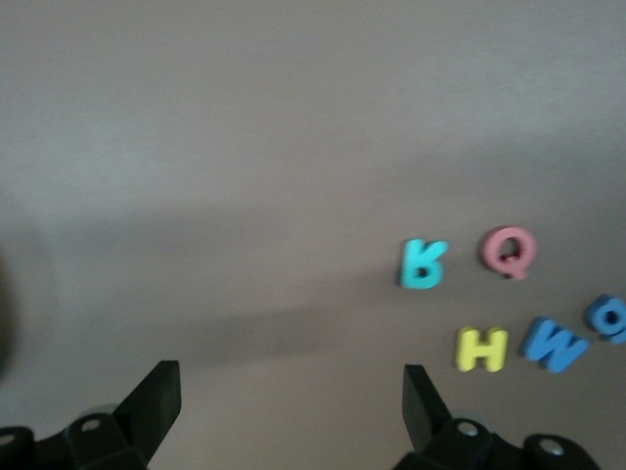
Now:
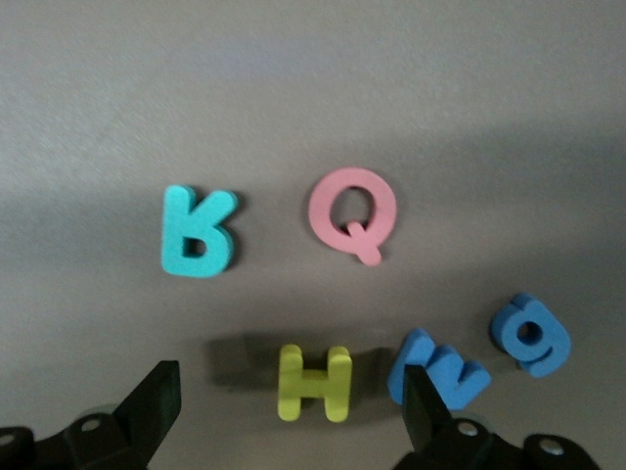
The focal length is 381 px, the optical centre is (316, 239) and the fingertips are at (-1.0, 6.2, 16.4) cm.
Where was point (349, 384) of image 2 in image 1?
[504, 348]
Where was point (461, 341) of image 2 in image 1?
[569, 322]
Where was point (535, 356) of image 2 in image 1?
[615, 331]
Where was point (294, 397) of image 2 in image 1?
[470, 357]
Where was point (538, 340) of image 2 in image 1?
[616, 322]
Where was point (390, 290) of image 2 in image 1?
[528, 293]
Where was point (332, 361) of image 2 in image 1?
[493, 335]
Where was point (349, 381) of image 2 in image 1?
[503, 347]
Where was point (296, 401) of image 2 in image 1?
[471, 360]
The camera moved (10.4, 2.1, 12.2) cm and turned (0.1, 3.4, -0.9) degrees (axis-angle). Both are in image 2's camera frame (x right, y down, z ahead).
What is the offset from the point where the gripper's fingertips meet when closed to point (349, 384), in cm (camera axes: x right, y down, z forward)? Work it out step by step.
Match in image 1: (504, 348)
Lens distortion: small
Without the rotation = (504, 348) rotated by (-0.1, -3.4, 0.9) degrees = (475, 348)
Parallax in x = 475 − 349 = 126 px
Pixels from centre = 475 − 316 = 159 px
Depth = (focal length × move right − pixels from centre × move ahead) ÷ parallax = (381 × 10.4 − 159 × 12.2) ÷ 126 = (3962.4 − 1939.8) ÷ 126 = 2022.6 ÷ 126 = 16.1 cm
Right of the camera = (x − centre x) × depth ÷ focal length = (349 − 316) × 16.1 ÷ 381 = 1.4 cm
Down from the camera = (y − centre y) × depth ÷ focal length = (384 − 239) × 16.1 ÷ 381 = 6.1 cm
Offset = (right, down, depth) − fingertips = (1.4, 6.1, 16.1) − (-1.0, 6.2, 16.4) = (2.4, -0.1, -0.3) cm
Is that point where the fingertips would close? maybe
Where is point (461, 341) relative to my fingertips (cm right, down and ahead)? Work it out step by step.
Match in image 1: (569, 322)
Lens distortion: too large to triangulate
Depth ≈ 16.0 cm
Right of the camera = (x − centre x) × depth ÷ focal length = (461 − 316) × 16.0 ÷ 381 = 6.1 cm
Down from the camera = (y − centre y) × depth ÷ focal length = (341 − 239) × 16.0 ÷ 381 = 4.3 cm
Offset = (right, down, depth) − fingertips = (6.1, 4.3, 16.0) − (-1.0, 6.2, 16.4) = (7.1, -1.9, -0.4) cm
Is that point where the fingertips would close? no
